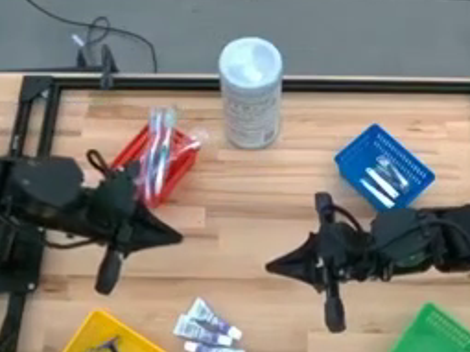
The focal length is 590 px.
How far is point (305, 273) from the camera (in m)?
0.77
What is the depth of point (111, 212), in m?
0.70
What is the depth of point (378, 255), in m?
0.74
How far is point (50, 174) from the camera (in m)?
0.66
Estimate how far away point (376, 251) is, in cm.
74.6
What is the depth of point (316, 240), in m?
0.78
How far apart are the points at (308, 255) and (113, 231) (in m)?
0.26
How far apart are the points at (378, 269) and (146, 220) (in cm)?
30.9
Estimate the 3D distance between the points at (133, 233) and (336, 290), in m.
0.27
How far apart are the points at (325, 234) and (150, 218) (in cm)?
23.3
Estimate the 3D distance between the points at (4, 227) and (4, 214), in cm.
25.7
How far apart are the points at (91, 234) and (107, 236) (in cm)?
2.1
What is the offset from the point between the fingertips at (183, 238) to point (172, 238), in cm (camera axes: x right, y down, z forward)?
-1.3, -0.2, -1.5
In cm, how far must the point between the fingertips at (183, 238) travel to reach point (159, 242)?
3.4
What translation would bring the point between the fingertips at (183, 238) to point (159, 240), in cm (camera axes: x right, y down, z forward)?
-2.9, 0.0, -2.3
